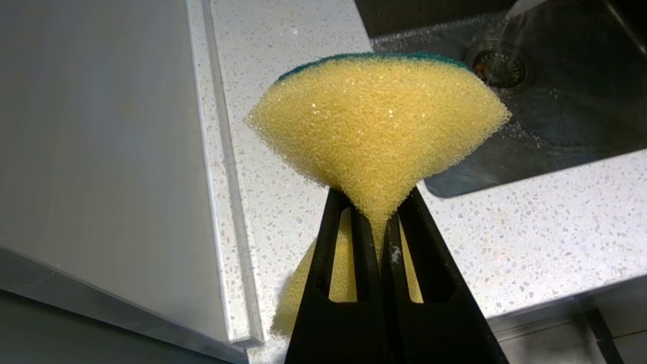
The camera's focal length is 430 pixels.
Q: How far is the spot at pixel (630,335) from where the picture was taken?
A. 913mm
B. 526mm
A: A. 913mm
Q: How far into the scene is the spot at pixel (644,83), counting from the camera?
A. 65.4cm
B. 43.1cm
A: A. 65.4cm
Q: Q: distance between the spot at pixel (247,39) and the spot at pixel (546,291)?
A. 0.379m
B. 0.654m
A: A. 0.379m
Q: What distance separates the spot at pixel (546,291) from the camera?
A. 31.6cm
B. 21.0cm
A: A. 31.6cm
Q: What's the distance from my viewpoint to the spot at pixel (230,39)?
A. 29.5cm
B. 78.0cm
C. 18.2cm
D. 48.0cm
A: D. 48.0cm
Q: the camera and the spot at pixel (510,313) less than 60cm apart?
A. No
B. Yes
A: B. Yes
